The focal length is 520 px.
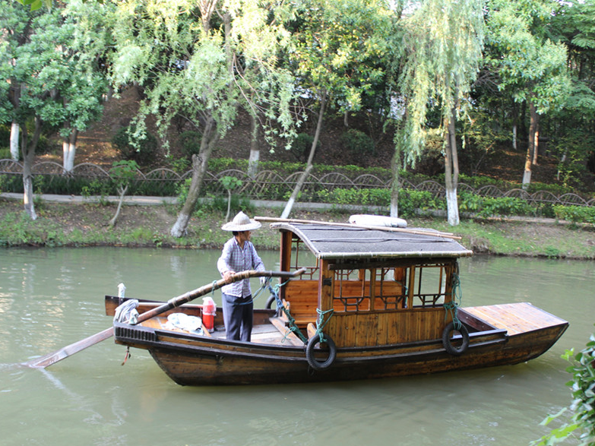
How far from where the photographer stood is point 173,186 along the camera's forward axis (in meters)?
16.8

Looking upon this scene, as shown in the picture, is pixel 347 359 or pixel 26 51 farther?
pixel 26 51

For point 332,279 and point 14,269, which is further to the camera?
point 14,269

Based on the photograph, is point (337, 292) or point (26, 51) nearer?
point (337, 292)

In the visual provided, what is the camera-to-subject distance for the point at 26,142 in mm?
14050

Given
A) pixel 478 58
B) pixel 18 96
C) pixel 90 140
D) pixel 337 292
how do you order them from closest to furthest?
pixel 337 292 < pixel 18 96 < pixel 478 58 < pixel 90 140

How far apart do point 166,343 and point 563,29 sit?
68.3ft

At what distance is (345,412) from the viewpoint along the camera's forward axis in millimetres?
5789

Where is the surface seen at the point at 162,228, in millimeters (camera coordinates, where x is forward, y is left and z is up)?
(15156, 3941, -156)

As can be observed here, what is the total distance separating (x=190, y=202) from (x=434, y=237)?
924cm

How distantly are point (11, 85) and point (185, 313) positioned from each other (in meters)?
9.00

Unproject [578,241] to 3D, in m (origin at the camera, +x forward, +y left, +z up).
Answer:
(17.64, -9.39, -0.61)

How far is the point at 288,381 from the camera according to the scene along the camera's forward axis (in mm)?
6311

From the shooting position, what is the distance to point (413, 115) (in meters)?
15.4

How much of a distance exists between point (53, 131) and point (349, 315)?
13.7 metres

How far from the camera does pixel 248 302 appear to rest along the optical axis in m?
6.25

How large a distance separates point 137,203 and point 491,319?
37.6ft

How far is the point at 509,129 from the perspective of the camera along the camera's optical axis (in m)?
28.1

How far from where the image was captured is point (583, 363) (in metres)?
2.60

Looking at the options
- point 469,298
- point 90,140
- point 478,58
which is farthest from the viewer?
point 90,140

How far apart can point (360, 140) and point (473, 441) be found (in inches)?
719

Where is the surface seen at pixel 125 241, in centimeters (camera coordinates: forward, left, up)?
(1432, 476, -50)

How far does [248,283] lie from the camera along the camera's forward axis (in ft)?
20.4
